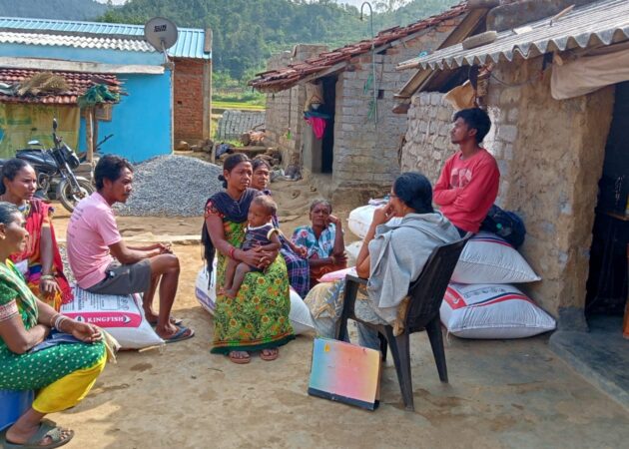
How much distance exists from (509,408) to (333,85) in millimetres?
9519

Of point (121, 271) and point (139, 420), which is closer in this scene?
point (139, 420)

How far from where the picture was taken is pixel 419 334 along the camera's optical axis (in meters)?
4.52

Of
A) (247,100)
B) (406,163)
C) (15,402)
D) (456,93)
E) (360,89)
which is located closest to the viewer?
(15,402)

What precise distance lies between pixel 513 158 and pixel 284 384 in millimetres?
2681

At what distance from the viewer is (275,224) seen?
4.57 meters

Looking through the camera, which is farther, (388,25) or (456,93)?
(388,25)

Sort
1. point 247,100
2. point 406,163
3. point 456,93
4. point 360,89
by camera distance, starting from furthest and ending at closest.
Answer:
point 247,100
point 360,89
point 406,163
point 456,93

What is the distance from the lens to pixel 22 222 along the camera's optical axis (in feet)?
9.39

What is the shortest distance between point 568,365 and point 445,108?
3578 millimetres

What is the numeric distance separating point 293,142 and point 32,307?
11325mm

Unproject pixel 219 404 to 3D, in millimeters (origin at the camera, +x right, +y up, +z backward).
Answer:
(-555, -1049, -3422)

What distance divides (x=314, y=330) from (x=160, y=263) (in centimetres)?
126

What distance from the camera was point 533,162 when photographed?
181 inches

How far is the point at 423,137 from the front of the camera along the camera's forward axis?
739cm

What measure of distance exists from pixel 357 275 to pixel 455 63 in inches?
80.4

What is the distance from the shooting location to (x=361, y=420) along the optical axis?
326 centimetres

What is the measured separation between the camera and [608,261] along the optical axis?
4770 millimetres

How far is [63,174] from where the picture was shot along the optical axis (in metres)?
9.66

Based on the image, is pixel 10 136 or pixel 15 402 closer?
pixel 15 402

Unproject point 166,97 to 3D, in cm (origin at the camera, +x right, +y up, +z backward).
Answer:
(-375, 322, -1487)

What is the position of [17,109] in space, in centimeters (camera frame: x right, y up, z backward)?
(-570, 221, -1128)

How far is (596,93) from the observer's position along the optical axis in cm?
405
